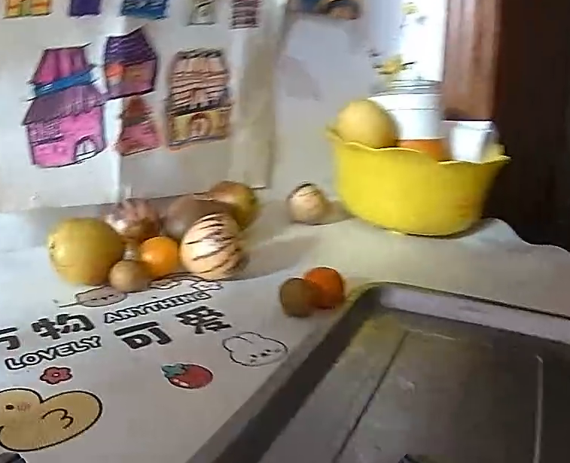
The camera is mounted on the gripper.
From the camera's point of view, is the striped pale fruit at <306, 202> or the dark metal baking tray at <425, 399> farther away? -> the striped pale fruit
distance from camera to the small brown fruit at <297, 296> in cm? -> around 41.1cm
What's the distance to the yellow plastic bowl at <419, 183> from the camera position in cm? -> around 56.0cm
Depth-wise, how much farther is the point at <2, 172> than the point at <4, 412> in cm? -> around 18.8cm
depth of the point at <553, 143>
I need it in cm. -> around 80.7cm
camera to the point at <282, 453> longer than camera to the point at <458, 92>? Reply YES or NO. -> NO
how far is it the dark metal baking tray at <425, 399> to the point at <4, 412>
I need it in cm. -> around 24.3cm
